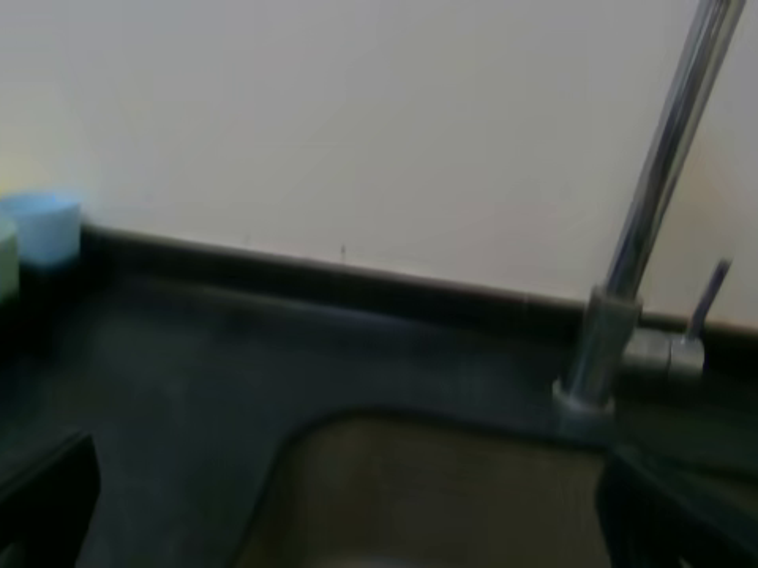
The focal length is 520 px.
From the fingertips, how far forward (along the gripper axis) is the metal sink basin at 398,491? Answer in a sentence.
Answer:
In the pointing direction, the distance still to close between the jaws and the metal sink basin at 398,491 is 14.9 cm.
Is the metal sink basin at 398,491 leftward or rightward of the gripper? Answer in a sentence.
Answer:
The side of the gripper that the metal sink basin at 398,491 is on is the right.
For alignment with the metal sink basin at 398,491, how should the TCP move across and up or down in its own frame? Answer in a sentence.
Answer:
In the gripper frame, pointing the fingers straight at the metal sink basin at 398,491 calls for a shift of 2.5 cm right and 18.7 cm down.
